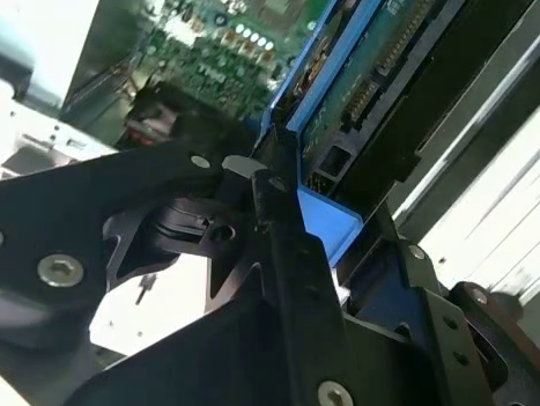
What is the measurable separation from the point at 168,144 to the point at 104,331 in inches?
23.50

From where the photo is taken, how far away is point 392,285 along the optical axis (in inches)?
4.43

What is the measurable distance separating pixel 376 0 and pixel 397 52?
26 millimetres

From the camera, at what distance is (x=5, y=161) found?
47.1 centimetres

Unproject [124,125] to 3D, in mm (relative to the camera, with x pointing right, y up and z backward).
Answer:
(-103, 55, -331)

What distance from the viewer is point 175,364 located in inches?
2.61

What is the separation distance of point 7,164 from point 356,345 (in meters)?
0.48

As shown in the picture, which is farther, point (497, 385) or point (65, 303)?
point (497, 385)

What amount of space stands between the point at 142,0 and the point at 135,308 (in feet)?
1.29

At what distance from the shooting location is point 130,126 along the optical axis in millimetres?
316

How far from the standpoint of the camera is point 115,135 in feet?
1.05

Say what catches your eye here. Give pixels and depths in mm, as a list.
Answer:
- disk (387, 78): 118 mm

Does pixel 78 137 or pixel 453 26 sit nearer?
pixel 453 26

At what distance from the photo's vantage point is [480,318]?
0.11m

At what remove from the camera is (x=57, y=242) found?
7.3 cm

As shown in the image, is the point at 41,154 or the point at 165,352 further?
the point at 41,154

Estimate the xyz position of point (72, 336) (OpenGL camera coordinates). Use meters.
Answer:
(-0.028, -0.019, -0.067)

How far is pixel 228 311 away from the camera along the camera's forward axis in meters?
0.08
